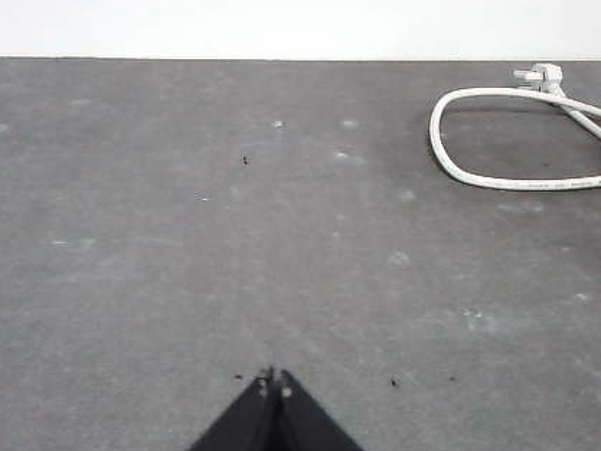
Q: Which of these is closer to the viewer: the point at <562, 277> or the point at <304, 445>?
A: the point at <304, 445>
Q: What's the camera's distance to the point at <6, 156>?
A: 50.5 cm
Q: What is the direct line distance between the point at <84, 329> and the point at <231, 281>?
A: 8.5 cm
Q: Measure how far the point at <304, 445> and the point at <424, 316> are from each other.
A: 26.2 cm
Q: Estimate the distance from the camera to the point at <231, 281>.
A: 37.1 cm
